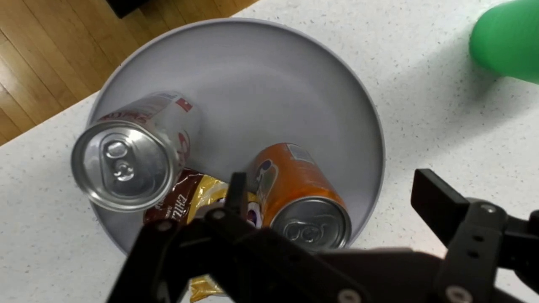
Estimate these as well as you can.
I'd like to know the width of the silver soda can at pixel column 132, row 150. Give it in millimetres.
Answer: 52 millimeters
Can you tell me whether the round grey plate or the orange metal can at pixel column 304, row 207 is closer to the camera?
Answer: the orange metal can
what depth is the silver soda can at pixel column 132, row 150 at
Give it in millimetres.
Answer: 164 millimeters
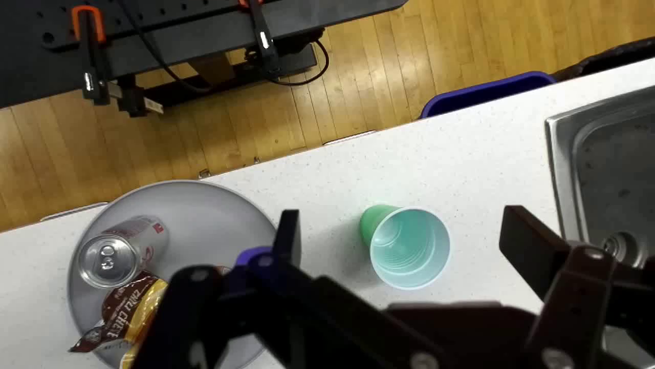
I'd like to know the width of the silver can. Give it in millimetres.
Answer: 52 millimeters
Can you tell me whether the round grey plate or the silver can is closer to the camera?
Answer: the silver can
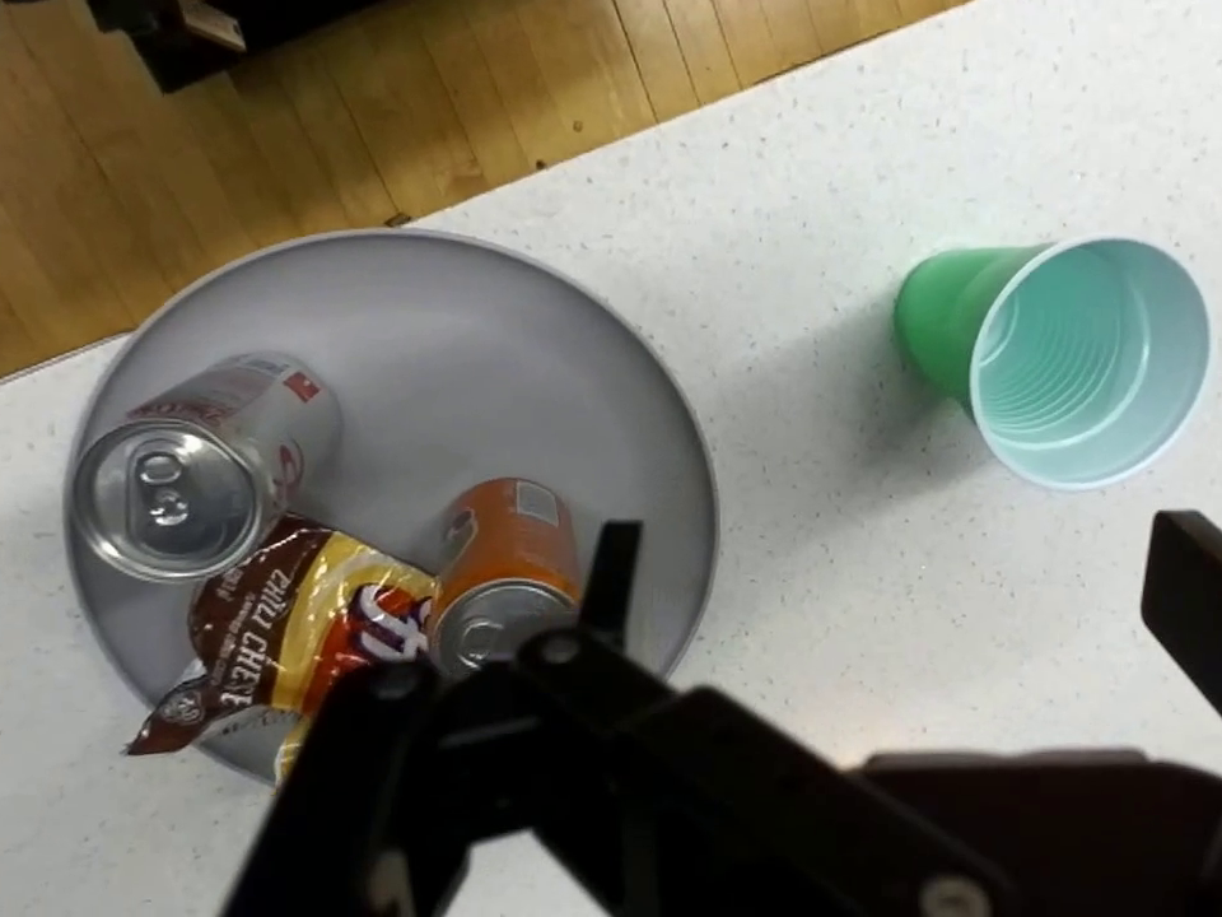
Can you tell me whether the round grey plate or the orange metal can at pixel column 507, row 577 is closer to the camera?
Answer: the orange metal can
